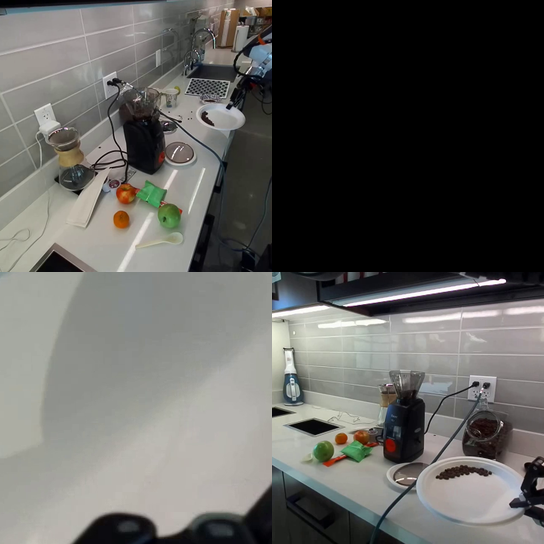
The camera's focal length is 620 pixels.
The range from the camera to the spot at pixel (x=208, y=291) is 31.6 cm.
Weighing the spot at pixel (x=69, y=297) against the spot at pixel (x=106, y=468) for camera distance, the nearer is the spot at pixel (x=69, y=297).
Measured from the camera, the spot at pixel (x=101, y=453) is 30.3 cm away.
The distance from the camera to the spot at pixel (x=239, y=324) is 34.7 cm.
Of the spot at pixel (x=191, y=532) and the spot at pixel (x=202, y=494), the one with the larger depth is the spot at pixel (x=202, y=494).
